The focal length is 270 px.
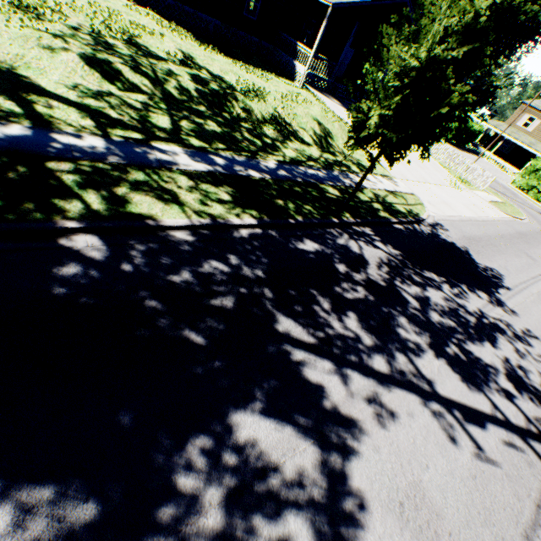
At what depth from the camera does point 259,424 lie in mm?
3580

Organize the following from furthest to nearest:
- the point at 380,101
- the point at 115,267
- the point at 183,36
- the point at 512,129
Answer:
the point at 512,129
the point at 183,36
the point at 380,101
the point at 115,267

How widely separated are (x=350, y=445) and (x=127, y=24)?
17.2 meters

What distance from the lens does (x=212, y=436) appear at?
328cm

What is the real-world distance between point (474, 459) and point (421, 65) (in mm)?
7537

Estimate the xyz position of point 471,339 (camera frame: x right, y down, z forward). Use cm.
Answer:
(509, 175, 686)

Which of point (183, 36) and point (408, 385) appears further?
point (183, 36)

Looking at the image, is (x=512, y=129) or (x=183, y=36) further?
(x=512, y=129)

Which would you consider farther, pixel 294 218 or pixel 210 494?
pixel 294 218

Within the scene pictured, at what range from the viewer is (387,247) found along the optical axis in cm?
864

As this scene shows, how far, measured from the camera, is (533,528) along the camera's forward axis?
4.05 m

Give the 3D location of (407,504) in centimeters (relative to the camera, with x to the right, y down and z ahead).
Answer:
(182, 312, 361)

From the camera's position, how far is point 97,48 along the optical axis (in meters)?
9.13

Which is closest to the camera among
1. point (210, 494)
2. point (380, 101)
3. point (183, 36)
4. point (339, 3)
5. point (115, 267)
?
point (210, 494)

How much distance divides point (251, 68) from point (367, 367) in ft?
58.3

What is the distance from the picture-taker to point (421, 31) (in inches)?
237

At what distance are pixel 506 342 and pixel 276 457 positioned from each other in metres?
7.54

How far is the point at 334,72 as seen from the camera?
19531 mm

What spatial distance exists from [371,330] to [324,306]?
1126 mm

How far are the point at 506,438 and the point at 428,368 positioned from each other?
171 cm

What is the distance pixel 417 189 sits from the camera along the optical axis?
1453cm

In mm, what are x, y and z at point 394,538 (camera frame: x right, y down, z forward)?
(1503, 3258, 3283)

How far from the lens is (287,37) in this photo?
19.5 meters
